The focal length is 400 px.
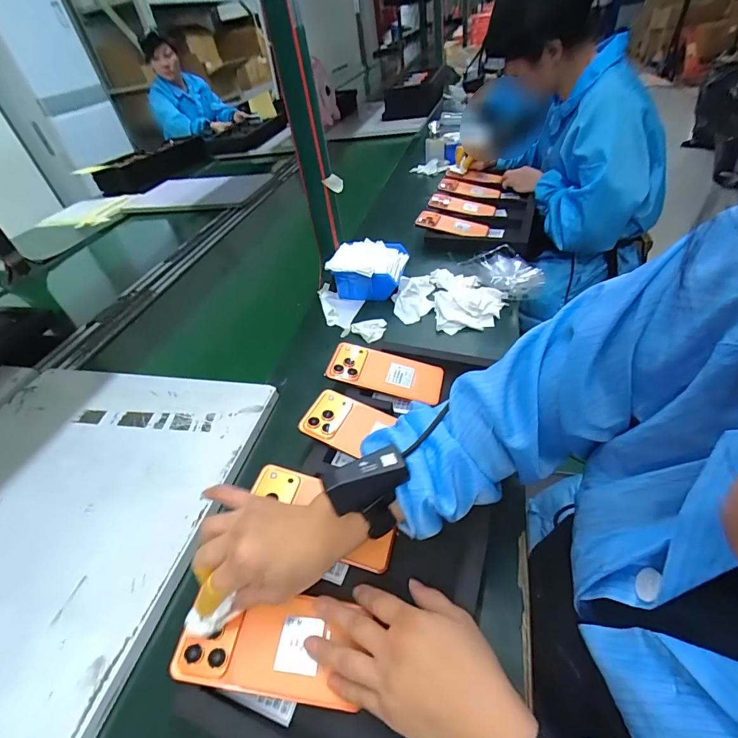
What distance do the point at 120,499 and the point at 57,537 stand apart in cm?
6.9

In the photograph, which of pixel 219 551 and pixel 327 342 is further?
pixel 327 342

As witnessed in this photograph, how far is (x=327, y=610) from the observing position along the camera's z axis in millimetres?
354

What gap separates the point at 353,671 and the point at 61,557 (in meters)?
0.340

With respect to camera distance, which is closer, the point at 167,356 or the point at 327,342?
the point at 327,342

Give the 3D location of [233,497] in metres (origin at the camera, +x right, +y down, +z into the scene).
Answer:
(-0.125, 0.118, 0.369)

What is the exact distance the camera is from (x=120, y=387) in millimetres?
622

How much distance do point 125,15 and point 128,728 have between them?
90.55 inches

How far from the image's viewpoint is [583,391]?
0.282 meters

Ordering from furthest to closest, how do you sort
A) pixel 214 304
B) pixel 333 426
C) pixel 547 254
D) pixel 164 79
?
pixel 164 79 → pixel 214 304 → pixel 547 254 → pixel 333 426

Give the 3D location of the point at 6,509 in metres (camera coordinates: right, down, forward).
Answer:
(-0.434, 0.168, 0.478)

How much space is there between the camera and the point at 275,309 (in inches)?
47.96

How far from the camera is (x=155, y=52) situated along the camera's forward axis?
141.8 cm

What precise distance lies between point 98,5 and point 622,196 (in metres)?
2.109

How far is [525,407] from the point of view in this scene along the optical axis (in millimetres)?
320

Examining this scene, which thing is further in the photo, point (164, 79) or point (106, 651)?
point (164, 79)

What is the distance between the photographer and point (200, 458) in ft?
1.662

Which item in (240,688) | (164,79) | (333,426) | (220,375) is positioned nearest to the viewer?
(240,688)

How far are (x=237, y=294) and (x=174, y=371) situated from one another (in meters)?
0.386

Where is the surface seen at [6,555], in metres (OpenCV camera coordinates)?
(-0.395, 0.203, 0.435)

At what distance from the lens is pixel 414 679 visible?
28.5 cm

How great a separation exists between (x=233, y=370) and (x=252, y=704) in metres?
1.135

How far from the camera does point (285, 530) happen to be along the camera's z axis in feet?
1.090
